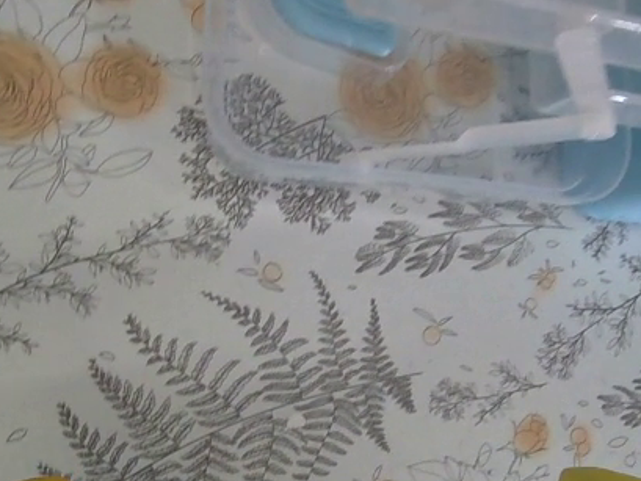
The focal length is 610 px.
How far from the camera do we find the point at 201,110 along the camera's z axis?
236 mm

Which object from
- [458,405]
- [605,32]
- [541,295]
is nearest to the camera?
[605,32]

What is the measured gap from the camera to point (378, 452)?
0.240m

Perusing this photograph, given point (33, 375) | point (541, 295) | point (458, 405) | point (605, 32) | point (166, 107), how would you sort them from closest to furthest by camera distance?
point (605, 32), point (33, 375), point (166, 107), point (458, 405), point (541, 295)

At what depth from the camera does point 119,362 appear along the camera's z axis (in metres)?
0.213

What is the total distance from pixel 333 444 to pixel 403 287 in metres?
0.070

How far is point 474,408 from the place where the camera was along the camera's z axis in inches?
10.13

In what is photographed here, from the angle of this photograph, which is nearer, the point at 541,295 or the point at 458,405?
the point at 458,405

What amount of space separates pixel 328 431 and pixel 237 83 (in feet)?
0.462

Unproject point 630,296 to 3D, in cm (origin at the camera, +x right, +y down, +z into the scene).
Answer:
(14.9, 2.7, 29.4)

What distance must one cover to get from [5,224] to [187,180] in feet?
0.213

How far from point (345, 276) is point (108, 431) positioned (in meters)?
0.106

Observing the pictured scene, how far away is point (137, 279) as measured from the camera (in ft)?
0.719

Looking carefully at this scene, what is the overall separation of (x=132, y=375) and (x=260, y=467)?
0.059 metres

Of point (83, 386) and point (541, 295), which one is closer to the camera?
point (83, 386)

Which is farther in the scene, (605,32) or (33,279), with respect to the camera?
(33,279)

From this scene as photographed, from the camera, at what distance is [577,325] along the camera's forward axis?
0.922ft

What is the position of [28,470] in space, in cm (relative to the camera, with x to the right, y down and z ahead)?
(-9.9, 7.8, 19.8)

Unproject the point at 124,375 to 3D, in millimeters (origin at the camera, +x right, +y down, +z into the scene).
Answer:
(-70, 48, 213)

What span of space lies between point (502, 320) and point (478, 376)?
27 mm

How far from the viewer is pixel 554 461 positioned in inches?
10.51

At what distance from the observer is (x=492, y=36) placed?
148 millimetres

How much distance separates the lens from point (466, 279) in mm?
265
